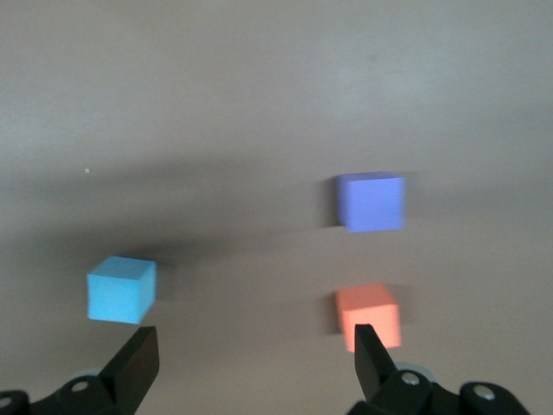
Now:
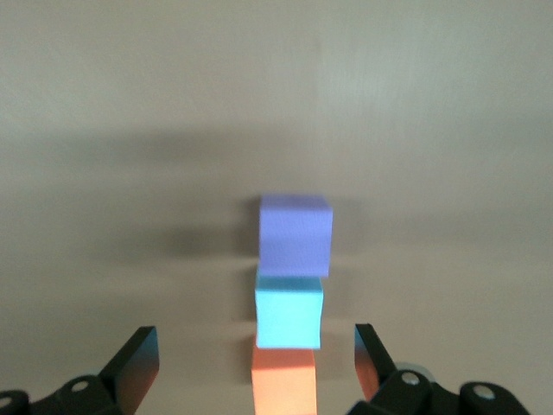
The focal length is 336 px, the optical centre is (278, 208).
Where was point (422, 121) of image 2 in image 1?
[458, 106]
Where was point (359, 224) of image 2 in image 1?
[414, 191]
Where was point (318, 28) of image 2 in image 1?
[375, 44]
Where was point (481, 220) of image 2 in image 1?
[512, 180]
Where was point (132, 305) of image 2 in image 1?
[238, 274]
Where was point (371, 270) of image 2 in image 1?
[426, 228]
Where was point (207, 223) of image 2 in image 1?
[296, 201]
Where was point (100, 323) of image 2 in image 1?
[212, 292]
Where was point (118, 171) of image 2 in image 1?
[227, 166]
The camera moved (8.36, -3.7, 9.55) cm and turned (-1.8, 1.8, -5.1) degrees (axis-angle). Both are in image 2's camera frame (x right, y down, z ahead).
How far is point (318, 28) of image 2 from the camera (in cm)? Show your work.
Same point in image 1: (375, 44)
Lens distortion: small
Corrected for the turn = (375, 44) rotated by (1.8, -1.8, 5.1) degrees = (380, 41)
Disparity in x = 380 - 318 = 62 px
Pixels from centre = 380 - 278 = 102 px
Depth = (focal length * move right - pixels from centre * move ahead) / disparity = (336 * 8.36 - 102 * 9.55) / 62 = (2808.96 - 974.1) / 62 = 1834.86 / 62 = 29.6 cm
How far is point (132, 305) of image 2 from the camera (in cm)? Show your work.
Same point in image 1: (238, 274)
Lens distortion: small
Corrected for the turn = (238, 274) rotated by (1.8, -1.8, 5.1) degrees = (222, 259)
Disparity in x = 222 - 132 = 90 px
Pixels from centre = 222 - 278 = -56 px
Depth = (focal length * move right - pixels from centre * move ahead) / disparity = (336 * 8.36 - (-56) * 9.55) / 90 = (2808.96 - (-534.8)) / 90 = 3343.76 / 90 = 37.2 cm
